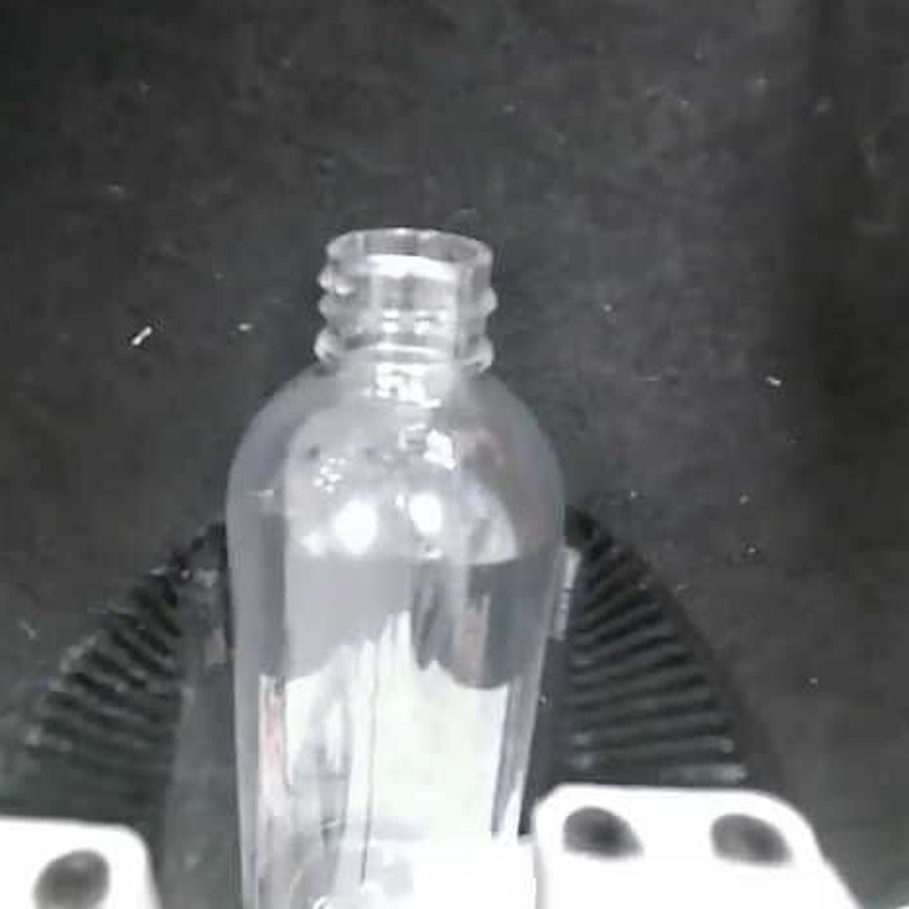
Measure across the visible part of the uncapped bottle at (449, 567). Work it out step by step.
Real size ~ 4.6 cm
Edges: (229, 571), (574, 565)
Apparent size = sqrt((574 - 229)**2 + (571 - 565)**2) = 345 px
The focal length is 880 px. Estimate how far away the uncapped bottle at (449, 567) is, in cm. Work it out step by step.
Depth = focal length * real size / apparent size = 880 * 4.6 / 345 = 11.7 cm
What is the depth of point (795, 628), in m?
0.143
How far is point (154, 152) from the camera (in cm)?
11.1
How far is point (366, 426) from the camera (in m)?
0.110
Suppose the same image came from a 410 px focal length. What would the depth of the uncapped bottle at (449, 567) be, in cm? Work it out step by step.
Depth = focal length * real size / apparent size = 410 * 4.6 / 345 = 5.5 cm
